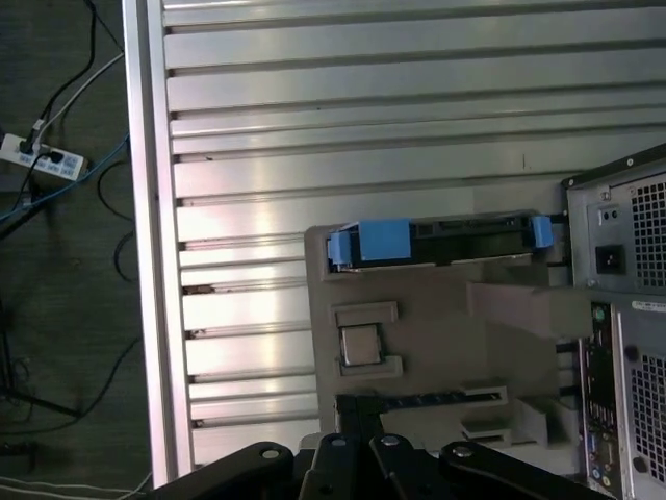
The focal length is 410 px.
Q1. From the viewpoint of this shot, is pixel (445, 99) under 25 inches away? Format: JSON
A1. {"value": true}

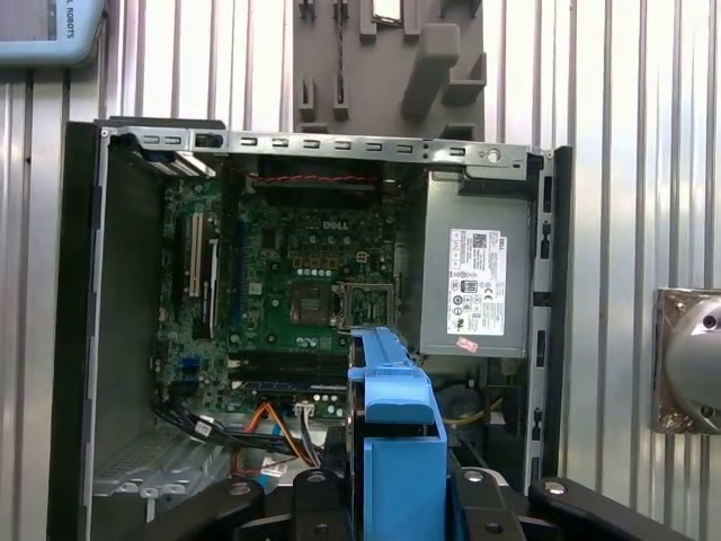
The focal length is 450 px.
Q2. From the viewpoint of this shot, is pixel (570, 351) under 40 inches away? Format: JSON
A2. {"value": true}

